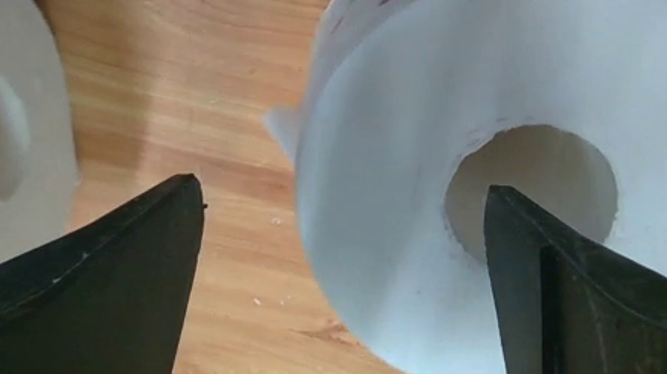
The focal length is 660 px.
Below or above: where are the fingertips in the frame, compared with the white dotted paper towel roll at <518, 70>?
Below.
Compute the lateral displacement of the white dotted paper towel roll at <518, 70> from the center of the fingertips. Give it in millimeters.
39mm right.
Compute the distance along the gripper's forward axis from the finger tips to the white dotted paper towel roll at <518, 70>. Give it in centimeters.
Approximately 1.6cm.
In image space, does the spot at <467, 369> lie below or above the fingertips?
Below.
